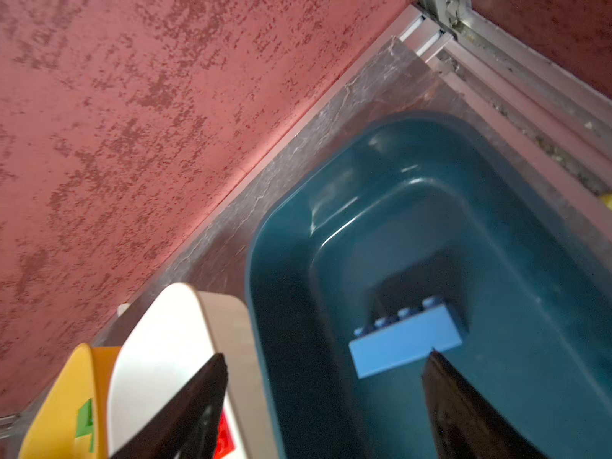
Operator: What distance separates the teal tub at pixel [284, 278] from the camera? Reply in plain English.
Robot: Estimated at 206 millimeters.
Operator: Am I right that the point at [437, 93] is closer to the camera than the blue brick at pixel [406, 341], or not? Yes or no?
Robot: No.
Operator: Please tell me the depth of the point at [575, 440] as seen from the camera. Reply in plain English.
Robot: Somewhere near 116 millimeters.
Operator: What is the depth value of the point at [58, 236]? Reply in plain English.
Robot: Around 321 millimeters.
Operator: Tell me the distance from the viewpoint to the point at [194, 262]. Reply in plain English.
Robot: About 352 millimeters.
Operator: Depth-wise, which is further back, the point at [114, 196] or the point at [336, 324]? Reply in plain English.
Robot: Probably the point at [114, 196].
